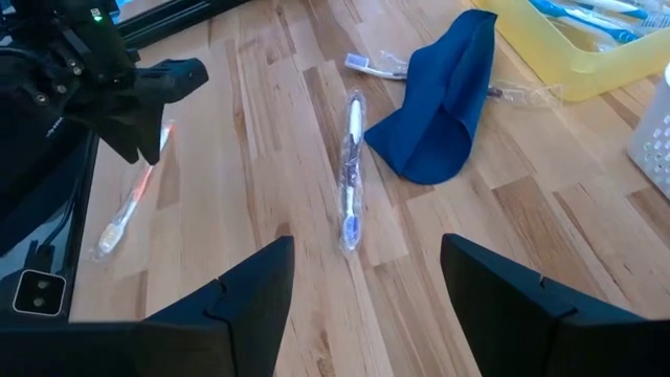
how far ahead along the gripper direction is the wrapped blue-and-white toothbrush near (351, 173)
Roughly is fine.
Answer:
23 centimeters
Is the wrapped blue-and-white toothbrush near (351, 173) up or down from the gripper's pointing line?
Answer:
down
